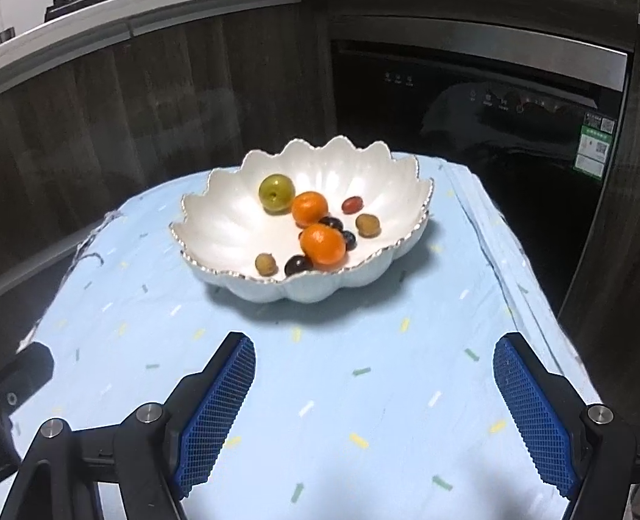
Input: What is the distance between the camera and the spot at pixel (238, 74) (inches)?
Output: 26.6
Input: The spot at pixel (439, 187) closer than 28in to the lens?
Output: yes
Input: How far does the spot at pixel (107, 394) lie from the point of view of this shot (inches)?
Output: 11.7
